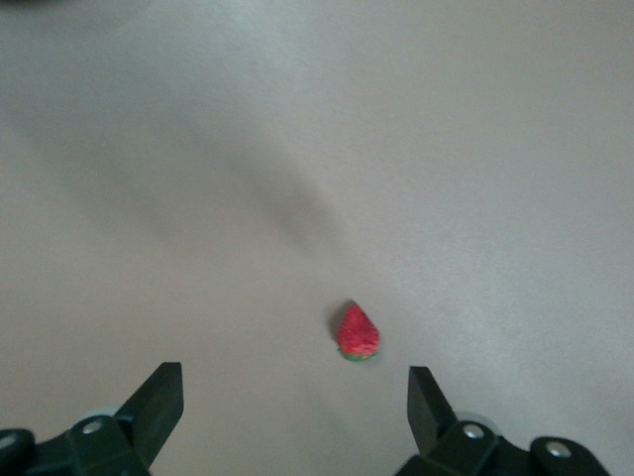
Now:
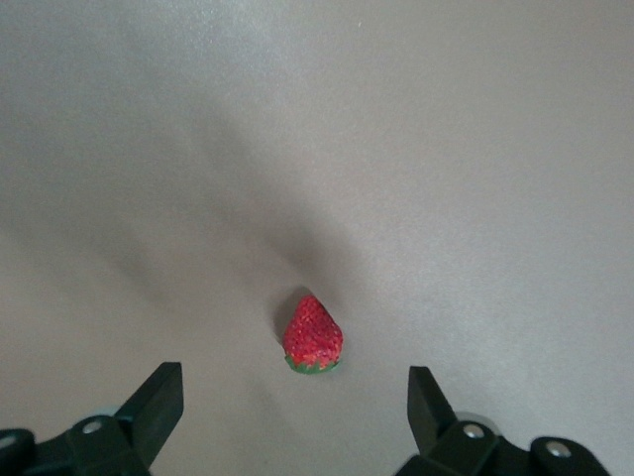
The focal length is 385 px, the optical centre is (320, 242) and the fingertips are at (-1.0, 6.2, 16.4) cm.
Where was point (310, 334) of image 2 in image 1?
[357, 333]
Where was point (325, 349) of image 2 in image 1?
[367, 344]
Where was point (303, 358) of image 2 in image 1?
[352, 350]
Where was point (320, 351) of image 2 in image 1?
[363, 345]
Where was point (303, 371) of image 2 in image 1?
[351, 359]
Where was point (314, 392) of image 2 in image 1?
[358, 375]
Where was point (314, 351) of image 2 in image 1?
[359, 345]
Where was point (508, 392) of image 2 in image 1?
[504, 379]
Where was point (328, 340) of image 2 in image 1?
[369, 337]
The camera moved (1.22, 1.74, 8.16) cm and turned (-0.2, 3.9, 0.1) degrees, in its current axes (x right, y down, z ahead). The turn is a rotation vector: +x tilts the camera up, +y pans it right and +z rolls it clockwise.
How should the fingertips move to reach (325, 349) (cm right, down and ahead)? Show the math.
In image 1: (367, 344)
Lens distortion: small
Without the rotation = (367, 344) rotated by (0.2, -3.9, -0.1) degrees = (341, 342)
Parallax in x = 341 - 325 = 16 px
Pixels from centre = 341 - 320 = 21 px
Depth = (focal length * move right - pixels from centre * move ahead) / parallax = (385 * 1.22 - 21 * 8.16) / 16 = (469.7 - 171.36) / 16 = 298.34 / 16 = 18.6 cm
Right of the camera = (x - centre x) * depth / focal length = (325 - 320) * 18.6 / 385 = 0.2 cm
Down from the camera = (y - centre y) * depth / focal length = (349 - 242) * 18.6 / 385 = 5.2 cm
From the fingertips = (right, down, depth) - fingertips = (0.2, 5.2, 18.6) - (-1.0, 6.2, 16.4) = (1.2, -1.0, 2.2) cm
Would the fingertips close on that exact spot? no
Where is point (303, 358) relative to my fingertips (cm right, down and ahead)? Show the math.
In image 1: (352, 350)
Lens distortion: small
Without the rotation = (352, 350) rotated by (0.2, -3.9, -0.1) degrees = (326, 348)
Parallax in x = 326 - 303 = 23 px
Pixels from centre = 326 - 320 = 6 px
Depth = (focal length * move right - pixels from centre * move ahead) / parallax = (385 * 1.22 - 6 * 8.16) / 23 = (469.7 - 48.96) / 23 = 420.74 / 23 = 18.3 cm
Right of the camera = (x - centre x) * depth / focal length = (303 - 320) * 18.3 / 385 = -0.8 cm
Down from the camera = (y - centre y) * depth / focal length = (358 - 242) * 18.3 / 385 = 5.5 cm
From the fingertips = (right, down, depth) - fingertips = (-0.8, 5.5, 18.3) - (-1.0, 6.2, 16.4) = (0.2, -0.7, 1.9) cm
Would the fingertips close on that exact spot? no
